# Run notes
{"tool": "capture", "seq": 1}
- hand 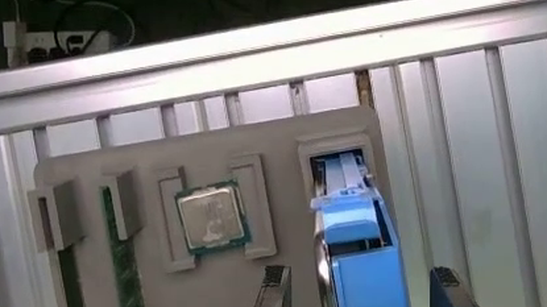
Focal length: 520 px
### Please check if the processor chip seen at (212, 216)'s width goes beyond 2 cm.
Yep.

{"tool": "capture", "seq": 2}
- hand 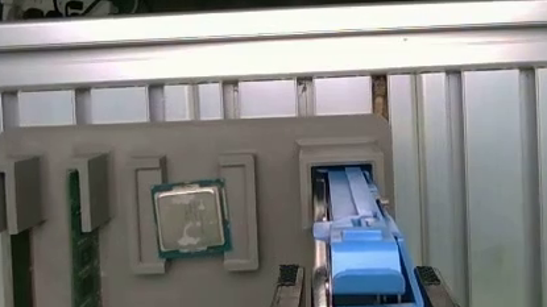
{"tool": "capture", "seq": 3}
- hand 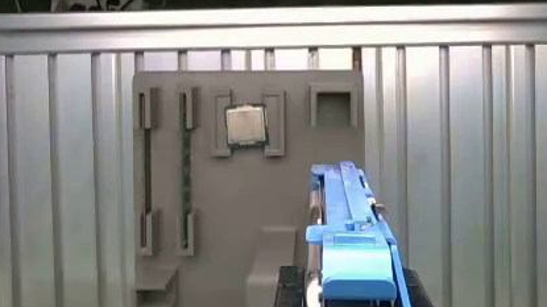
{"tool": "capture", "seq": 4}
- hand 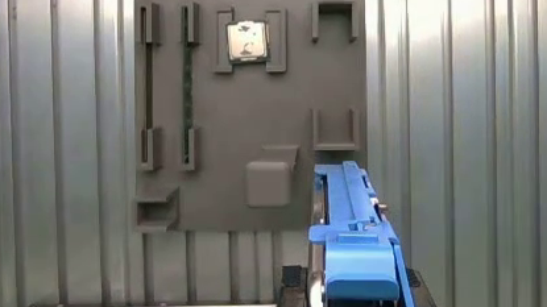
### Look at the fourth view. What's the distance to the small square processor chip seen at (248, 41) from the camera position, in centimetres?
45.4

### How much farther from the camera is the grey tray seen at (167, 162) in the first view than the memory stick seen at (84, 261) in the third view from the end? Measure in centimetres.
5.0

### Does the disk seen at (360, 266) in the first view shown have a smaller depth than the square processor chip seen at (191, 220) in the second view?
Yep.

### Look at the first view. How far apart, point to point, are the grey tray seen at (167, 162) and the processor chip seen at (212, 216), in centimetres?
4.2

